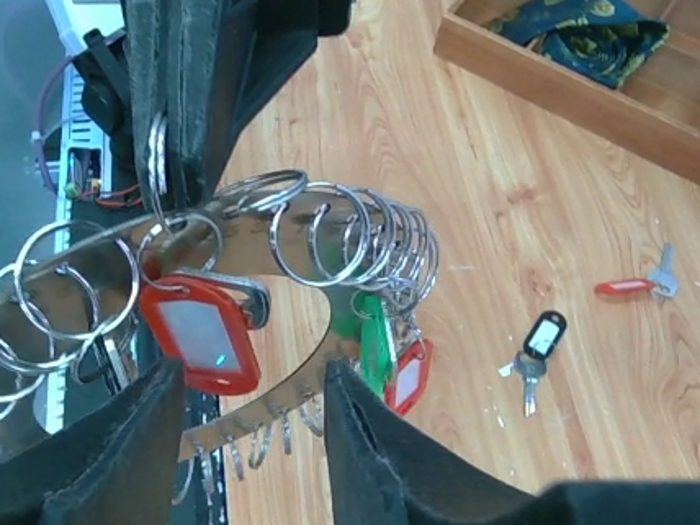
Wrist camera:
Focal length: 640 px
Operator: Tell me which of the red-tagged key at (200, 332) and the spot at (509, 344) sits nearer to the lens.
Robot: the red-tagged key at (200, 332)
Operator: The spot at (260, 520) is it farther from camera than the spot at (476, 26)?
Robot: no
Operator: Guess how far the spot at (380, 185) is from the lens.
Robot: 58.6 cm
